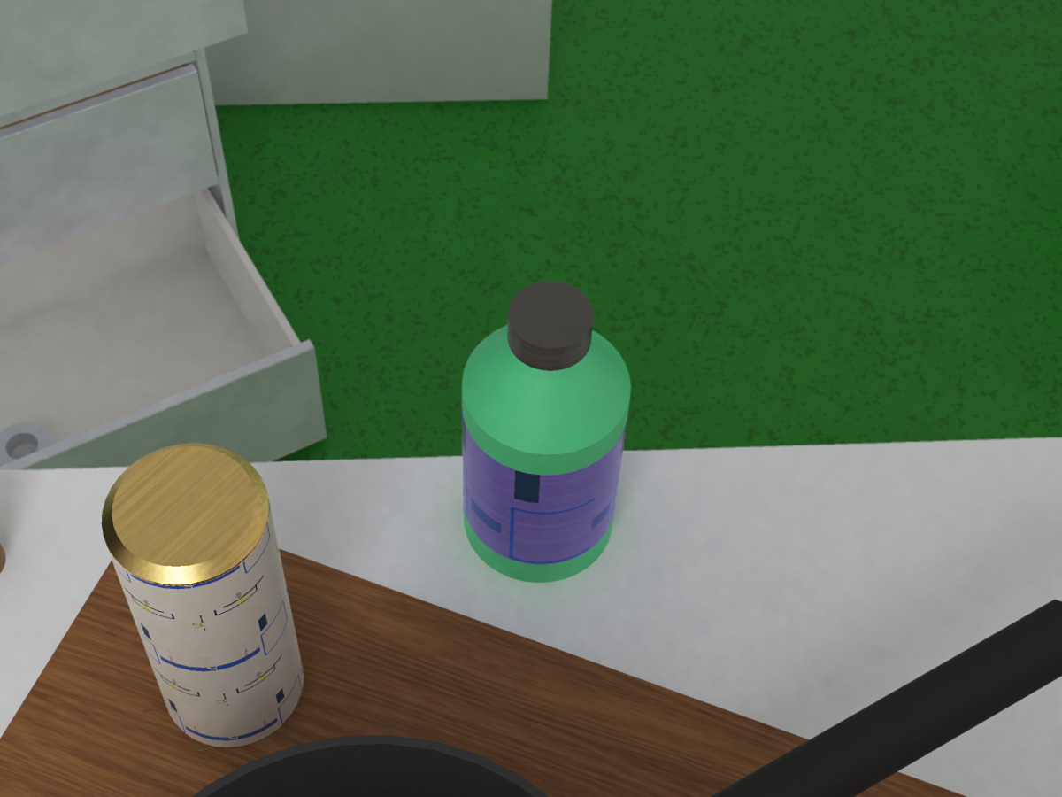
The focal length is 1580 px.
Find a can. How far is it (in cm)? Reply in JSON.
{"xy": [207, 591], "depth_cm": 49.8}
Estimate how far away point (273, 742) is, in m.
0.600
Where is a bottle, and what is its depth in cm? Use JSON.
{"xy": [542, 437], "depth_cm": 56.5}
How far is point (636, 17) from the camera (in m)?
2.030
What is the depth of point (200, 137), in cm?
154.3
